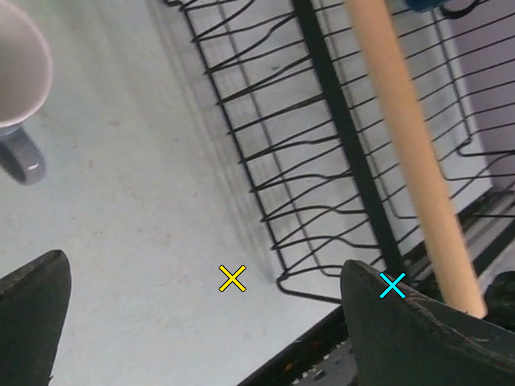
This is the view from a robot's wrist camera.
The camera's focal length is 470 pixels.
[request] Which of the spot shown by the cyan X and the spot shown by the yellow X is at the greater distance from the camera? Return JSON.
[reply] {"estimate": "spot shown by the yellow X"}
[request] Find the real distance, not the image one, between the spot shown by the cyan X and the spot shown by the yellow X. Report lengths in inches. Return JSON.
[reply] {"estimate_in": 11.9}
